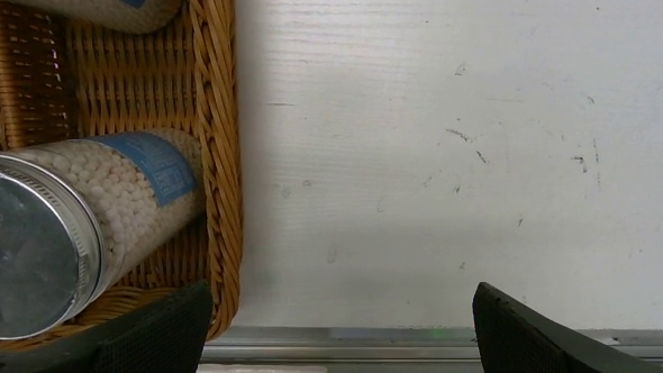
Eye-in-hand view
The arm's lateral step to align the jaws with the wicker tray near 83,79 is 6.2 inches to the left.
The wicker tray near 83,79 is at a depth of 10.0 inches.
